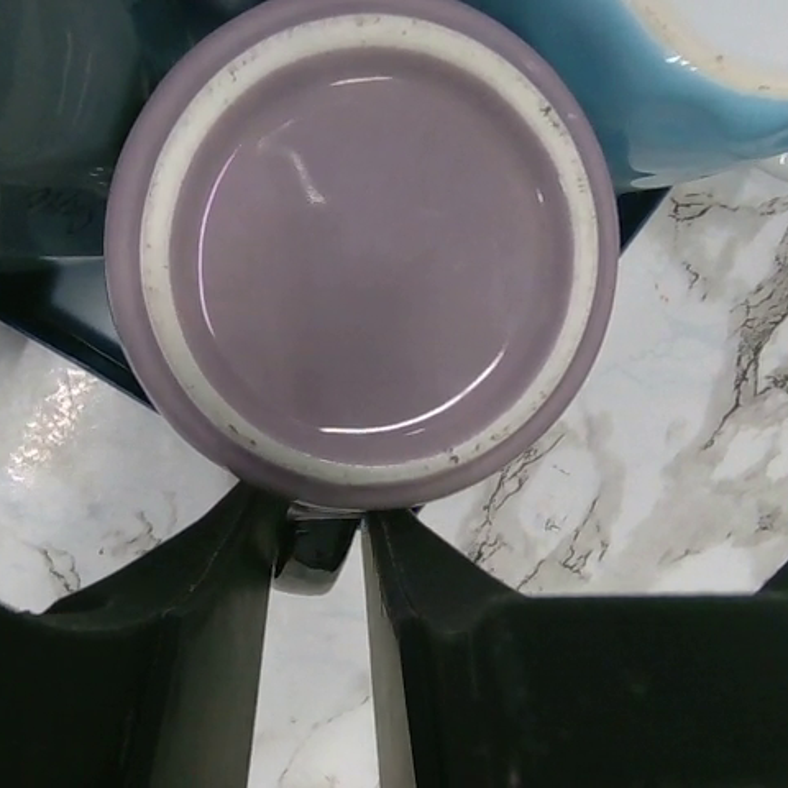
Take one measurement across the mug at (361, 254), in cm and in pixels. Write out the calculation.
True span ≈ 8.0 cm
Edge pixels: (105, 254), (616, 254)
Span in pixels = 616 - 105 = 511 px
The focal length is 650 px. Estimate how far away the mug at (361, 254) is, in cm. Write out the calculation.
Depth = focal length · true span / span in pixels = 650 · 8.0 / 511 = 10.2 cm
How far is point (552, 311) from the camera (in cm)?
10.2
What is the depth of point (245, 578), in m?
0.11
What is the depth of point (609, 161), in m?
0.12
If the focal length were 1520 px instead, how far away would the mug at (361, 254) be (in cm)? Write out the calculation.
Depth = focal length · true span / span in pixels = 1520 · 8.0 / 511 = 23.8 cm
